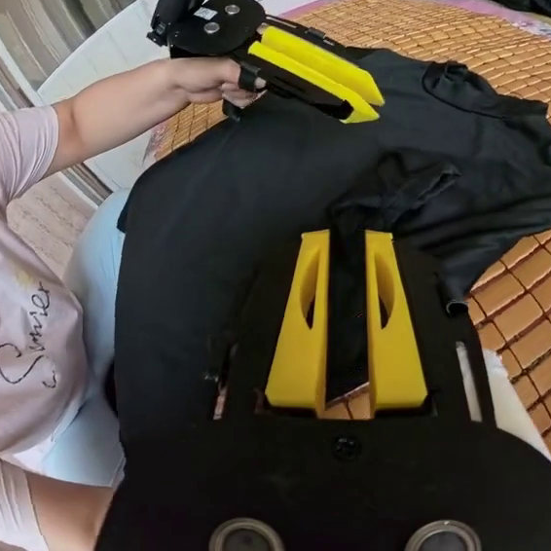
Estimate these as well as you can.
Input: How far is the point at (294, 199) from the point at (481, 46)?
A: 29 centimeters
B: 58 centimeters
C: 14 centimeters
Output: B
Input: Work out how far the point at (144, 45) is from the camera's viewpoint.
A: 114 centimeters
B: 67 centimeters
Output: A
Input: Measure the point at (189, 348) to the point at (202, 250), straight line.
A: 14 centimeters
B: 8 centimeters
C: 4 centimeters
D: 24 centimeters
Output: A
